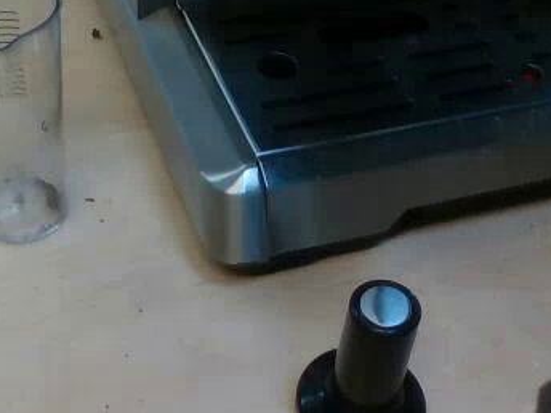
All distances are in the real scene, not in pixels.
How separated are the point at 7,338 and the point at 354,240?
0.16m

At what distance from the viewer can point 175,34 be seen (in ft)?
1.49

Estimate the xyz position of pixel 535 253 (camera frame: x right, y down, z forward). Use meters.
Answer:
(0.117, 0.022, 0.450)

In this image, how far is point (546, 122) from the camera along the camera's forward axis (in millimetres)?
433

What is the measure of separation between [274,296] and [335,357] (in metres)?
0.05

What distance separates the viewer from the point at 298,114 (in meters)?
0.42

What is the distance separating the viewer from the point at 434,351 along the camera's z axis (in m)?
0.41

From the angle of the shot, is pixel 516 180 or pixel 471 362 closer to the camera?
pixel 471 362

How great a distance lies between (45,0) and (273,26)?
0.402 ft

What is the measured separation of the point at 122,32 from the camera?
48.9 centimetres

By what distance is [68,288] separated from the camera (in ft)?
1.34

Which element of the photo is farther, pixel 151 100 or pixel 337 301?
pixel 151 100

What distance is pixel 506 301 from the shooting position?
1.403ft

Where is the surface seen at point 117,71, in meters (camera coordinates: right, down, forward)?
(-0.084, -0.072, 0.516)

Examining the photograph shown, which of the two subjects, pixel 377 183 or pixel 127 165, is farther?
pixel 127 165

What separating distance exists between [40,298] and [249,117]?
0.384 ft

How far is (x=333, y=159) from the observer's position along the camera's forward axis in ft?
1.32
